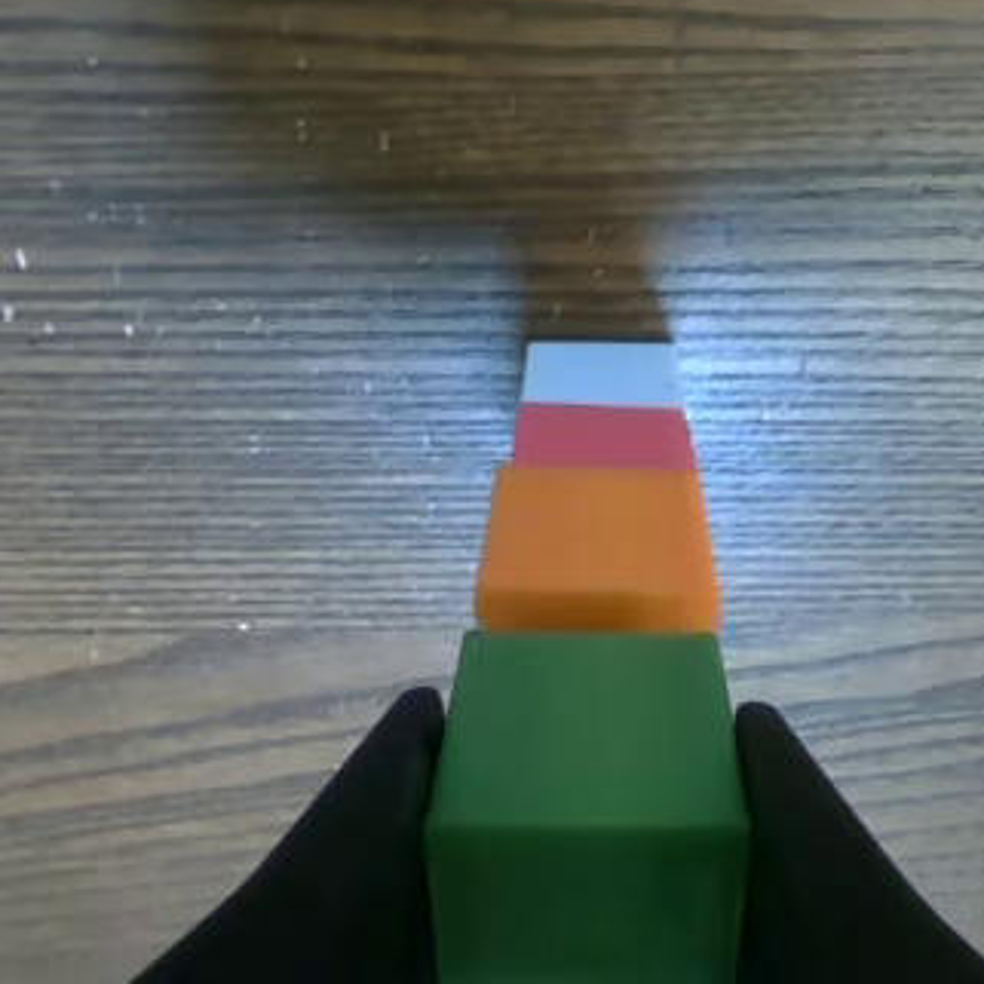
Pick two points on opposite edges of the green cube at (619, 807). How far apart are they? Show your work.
True size ≈ 2.4 cm
Opposite edges: (430, 807), (743, 807)
Size in the image = 743 - 430 = 313 px
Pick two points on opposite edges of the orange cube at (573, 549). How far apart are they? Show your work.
True size ≈ 2.5 cm
Opposite edges: (486, 548), (710, 552)
Size in the image = √((710 - 486)² + (552 - 548)²) = 224 px
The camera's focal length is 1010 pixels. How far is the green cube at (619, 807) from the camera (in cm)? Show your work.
Distance = focal length × true size / size in the image = 1010 × 2.4 / 313 = 7.7 cm
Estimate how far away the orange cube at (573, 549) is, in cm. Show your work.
Distance = focal length × true size / size in the image = 1010 × 2.5 / 224 = 11.3 cm
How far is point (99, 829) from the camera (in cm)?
22.9
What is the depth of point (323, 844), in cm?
6.7
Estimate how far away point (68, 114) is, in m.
0.16
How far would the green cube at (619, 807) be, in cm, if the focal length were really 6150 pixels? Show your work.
Distance = focal length × true size / size in the image = 6150 × 2.4 / 313 = 47.2 cm
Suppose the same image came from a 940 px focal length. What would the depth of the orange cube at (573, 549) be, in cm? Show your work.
Distance = focal length × true size / size in the image = 940 × 2.5 / 224 = 10.5 cm
